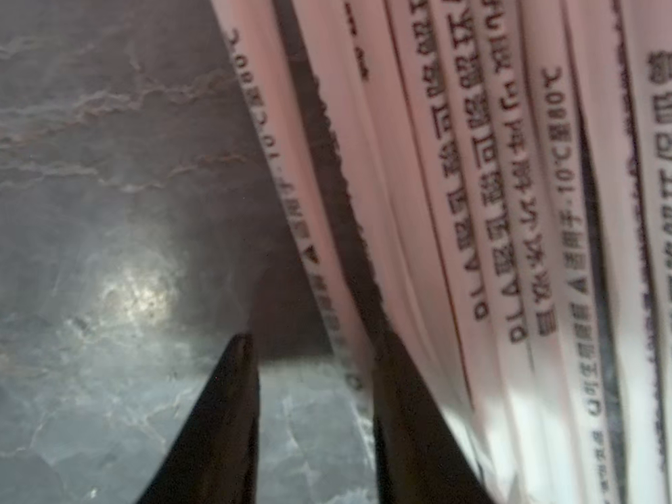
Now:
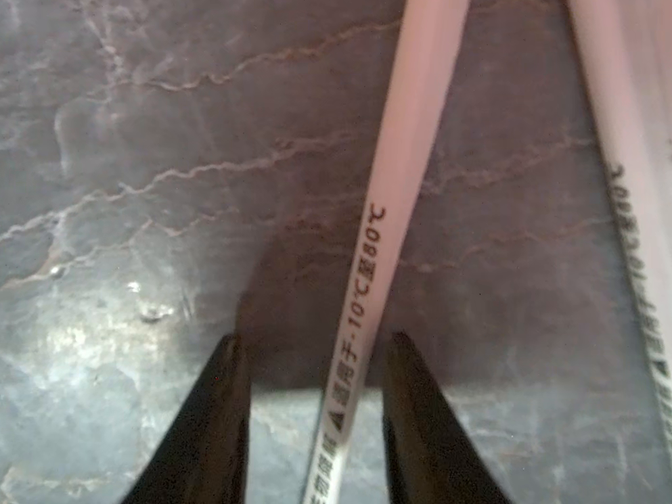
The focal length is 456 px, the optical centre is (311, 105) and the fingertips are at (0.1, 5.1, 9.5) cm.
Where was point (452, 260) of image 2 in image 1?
[157, 181]
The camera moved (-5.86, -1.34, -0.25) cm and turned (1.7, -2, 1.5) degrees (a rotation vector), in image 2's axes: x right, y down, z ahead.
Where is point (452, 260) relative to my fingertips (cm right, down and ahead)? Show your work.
Match in image 1: (157, 181)
Lens distortion: small
With the camera's turn undone = (157, 181) rotated by (-1.7, 2, -1.5) degrees = (176, 198)
Parallax in x = 176 - 452 = -276 px
Pixels from centre = 176 - 311 = -135 px
Depth = (focal length * move right - pixels from centre * move ahead) / parallax = (456 * (-5.86) - (-135) * (-0.25)) / (-276) = (-2672.16 - 33.75) / (-276) = -2705.91 / (-276) = 9.8 cm
Right of the camera ≈ 3.0 cm
Down from the camera ≈ 3.1 cm
Offset = (right, down, depth) - fingertips = (3.0, 3.1, 9.8) - (0.1, 5.1, 9.5) = (2.9, -2.0, 0.3) cm
Between the fingers? maybe
